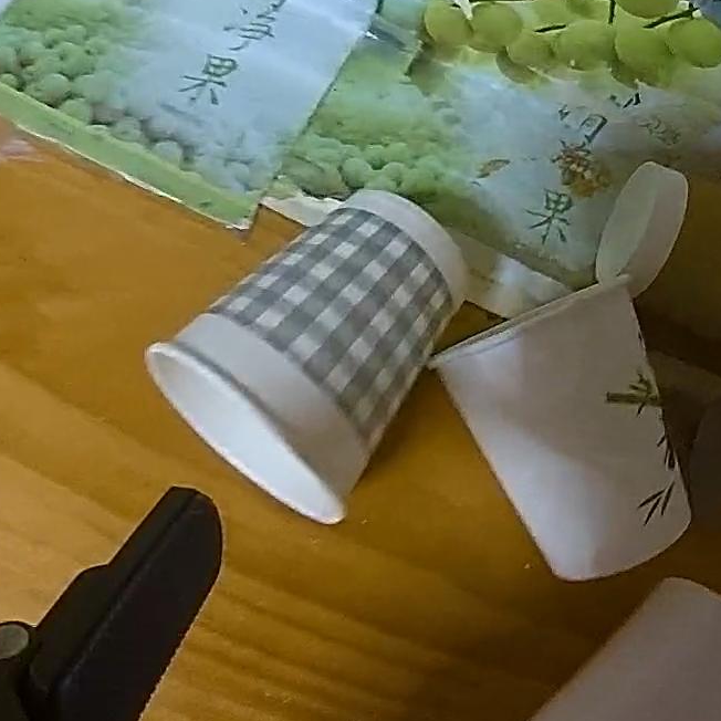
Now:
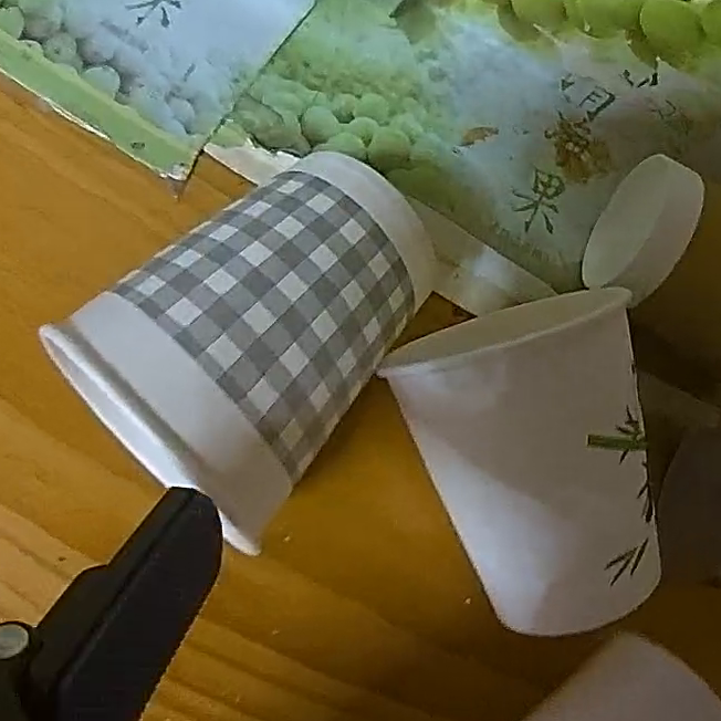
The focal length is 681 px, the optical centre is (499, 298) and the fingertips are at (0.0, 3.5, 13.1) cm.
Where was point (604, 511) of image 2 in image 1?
[633, 467]
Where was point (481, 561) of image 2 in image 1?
[533, 522]
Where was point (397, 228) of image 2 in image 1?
[432, 244]
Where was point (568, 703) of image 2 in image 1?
[621, 645]
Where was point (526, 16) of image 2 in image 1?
[521, 60]
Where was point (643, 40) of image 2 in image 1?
[621, 66]
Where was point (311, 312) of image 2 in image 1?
[369, 313]
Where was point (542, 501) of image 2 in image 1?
[579, 461]
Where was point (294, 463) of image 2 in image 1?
[367, 434]
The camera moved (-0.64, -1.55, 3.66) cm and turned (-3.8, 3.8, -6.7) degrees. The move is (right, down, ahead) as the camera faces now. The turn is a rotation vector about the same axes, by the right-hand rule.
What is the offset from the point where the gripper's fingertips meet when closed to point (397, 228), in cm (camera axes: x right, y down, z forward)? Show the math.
In image 1: (432, 244)
Lens distortion: small
Corrected for the turn = (432, 244) rotated by (3.8, -3.8, 6.7) degrees = (395, 187)
Parallax in y = 187 - 228 = -41 px
Pixels from centre = 187 - 298 = -111 px
Depth = (focal length * move down - pixels from centre * move ahead) / parallax = (681 * (-1.55) - (-111) * 3.66) / (-41) = (-1055.55 - (-406.26)) / (-41) = -649.29 / (-41) = 15.8 cm
Right of the camera = (x - centre x) * depth / focal length = (397 - 499) * 15.8 / 681 = -2.4 cm
Down from the camera = (y - centre y) * depth / focal length = (228 - 298) * 15.8 / 681 = -1.6 cm
From the fingertips = (right, down, depth) - fingertips = (-2.4, -1.6, 15.8) - (0.0, 3.5, 13.1) = (-2.4, -5.1, 2.7) cm
Would the fingertips close on that exact spot? no
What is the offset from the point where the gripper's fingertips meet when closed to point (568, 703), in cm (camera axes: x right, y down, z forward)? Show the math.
In image 1: (621, 645)
Lens distortion: too large to triangulate
Depth: about 17.3 cm
Right of the camera: about 2.0 cm
Down from the camera: about 11.9 cm
From the fingertips = (right, down, depth) - fingertips = (2.0, 11.9, 17.3) - (0.0, 3.5, 13.1) = (2.0, 8.4, 4.2) cm
Would the fingertips close on that exact spot? no
